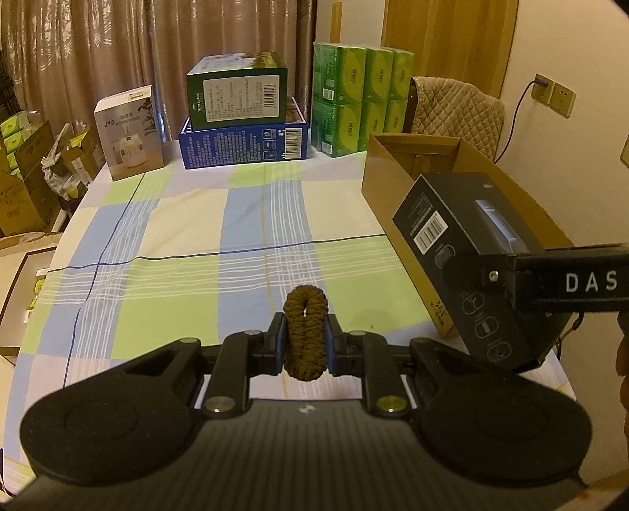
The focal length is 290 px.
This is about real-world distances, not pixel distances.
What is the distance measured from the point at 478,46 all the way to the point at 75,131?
195.3 centimetres

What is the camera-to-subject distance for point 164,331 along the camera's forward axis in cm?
33.2

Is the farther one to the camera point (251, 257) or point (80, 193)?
point (80, 193)

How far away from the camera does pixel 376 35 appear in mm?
653

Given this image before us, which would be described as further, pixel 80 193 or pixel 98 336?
pixel 80 193

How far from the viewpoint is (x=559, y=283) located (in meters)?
0.08

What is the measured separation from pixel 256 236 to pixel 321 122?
342 mm

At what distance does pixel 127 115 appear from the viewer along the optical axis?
0.48 metres

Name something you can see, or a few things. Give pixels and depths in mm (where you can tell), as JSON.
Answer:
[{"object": "brown braided hair tie", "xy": [306, 326]}, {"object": "checked tablecloth", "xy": [197, 236], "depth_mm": 458}]

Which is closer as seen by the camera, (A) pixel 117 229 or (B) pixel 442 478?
(B) pixel 442 478

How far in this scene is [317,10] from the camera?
43.09 inches

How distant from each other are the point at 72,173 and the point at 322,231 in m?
1.09

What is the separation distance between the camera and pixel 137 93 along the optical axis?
0.49 meters

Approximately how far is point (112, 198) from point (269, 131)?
369 mm

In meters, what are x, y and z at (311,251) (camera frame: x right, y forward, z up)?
(0.005, 0.448, -0.002)

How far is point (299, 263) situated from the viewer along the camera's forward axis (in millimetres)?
429

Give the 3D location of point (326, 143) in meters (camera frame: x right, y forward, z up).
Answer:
(0.043, 0.655, 0.248)

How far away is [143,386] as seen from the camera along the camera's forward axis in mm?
60
